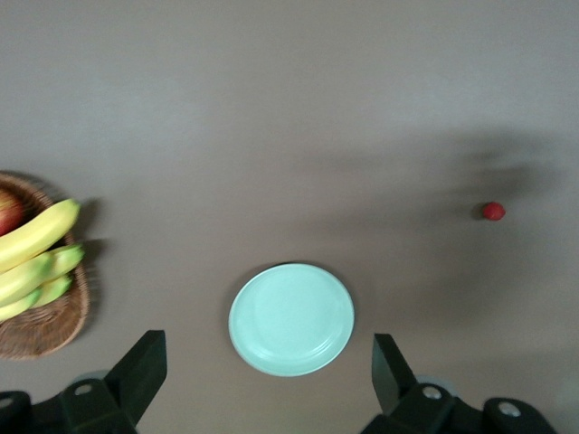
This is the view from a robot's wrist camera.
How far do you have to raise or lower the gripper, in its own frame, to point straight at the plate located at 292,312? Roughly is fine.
0.12 m down
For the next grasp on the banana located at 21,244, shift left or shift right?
Left
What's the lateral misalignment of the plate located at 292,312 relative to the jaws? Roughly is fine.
0.01 m right
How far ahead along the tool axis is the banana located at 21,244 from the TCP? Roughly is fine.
Roughly 0.27 m
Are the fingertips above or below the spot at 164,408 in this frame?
Above
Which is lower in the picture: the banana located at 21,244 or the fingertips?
The fingertips
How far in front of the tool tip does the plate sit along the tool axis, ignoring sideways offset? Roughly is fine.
Roughly 0.40 m
